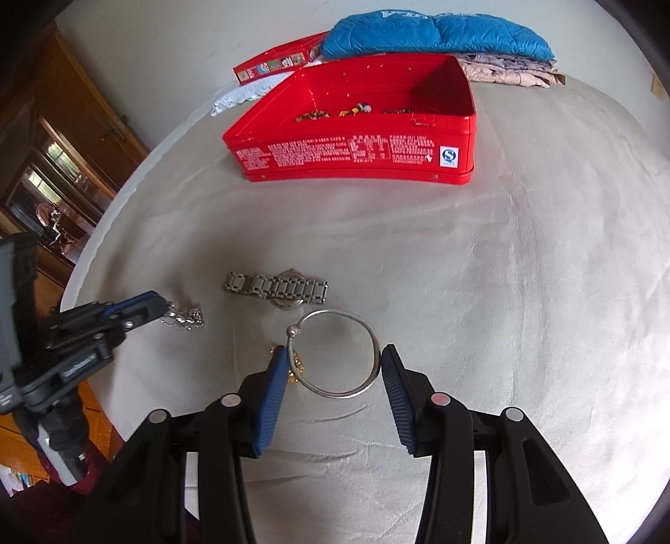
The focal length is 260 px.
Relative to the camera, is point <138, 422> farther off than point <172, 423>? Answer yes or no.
Yes.
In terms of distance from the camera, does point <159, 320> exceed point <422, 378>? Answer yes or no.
Yes.
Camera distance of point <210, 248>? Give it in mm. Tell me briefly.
Roughly 242 mm from the viewpoint.
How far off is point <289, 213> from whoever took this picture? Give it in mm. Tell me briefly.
230 mm from the camera.
